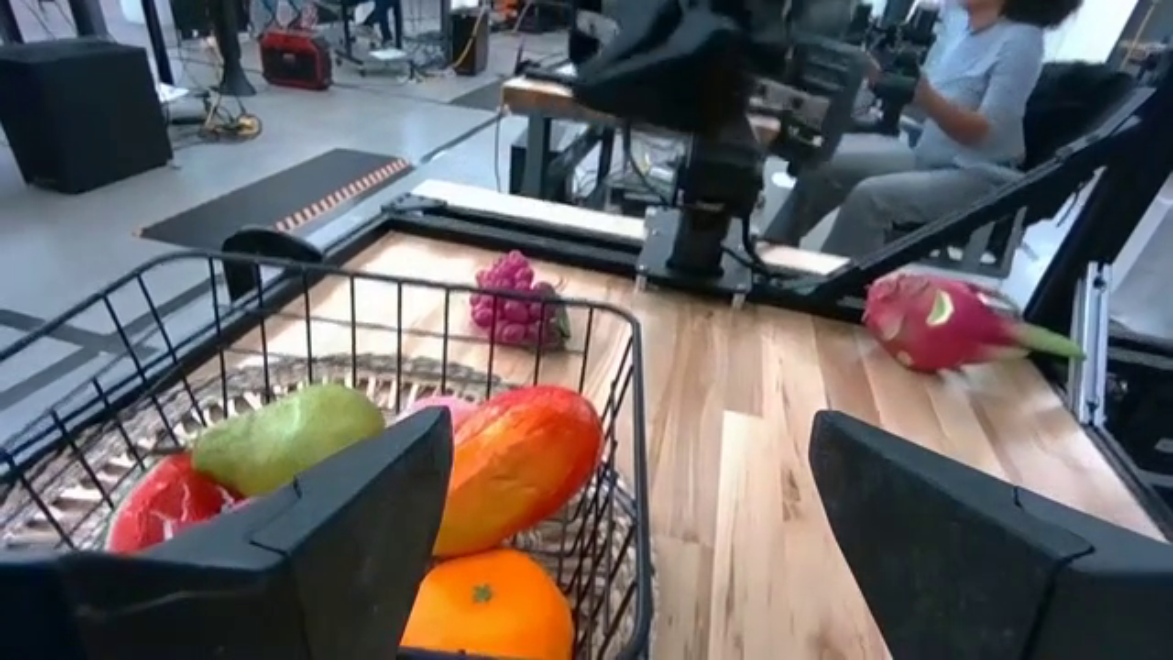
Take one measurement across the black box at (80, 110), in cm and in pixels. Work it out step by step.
Actual span ≈ 64.4 cm
Endpoints: (67, 38), (95, 188)
Span in pixels = √((95 − 67)² + (188 − 38)²) = 153 px
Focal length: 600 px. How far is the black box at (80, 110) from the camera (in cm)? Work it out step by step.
Depth = focal length × actual span ÷ span in pixels = 600 × 64.4 ÷ 153 = 252.5 cm
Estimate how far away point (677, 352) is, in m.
0.553
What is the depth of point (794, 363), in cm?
55.9
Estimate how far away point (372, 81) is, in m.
4.826
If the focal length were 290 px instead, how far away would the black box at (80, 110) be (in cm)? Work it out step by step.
Depth = focal length × actual span ÷ span in pixels = 290 × 64.4 ÷ 153 = 122.1 cm
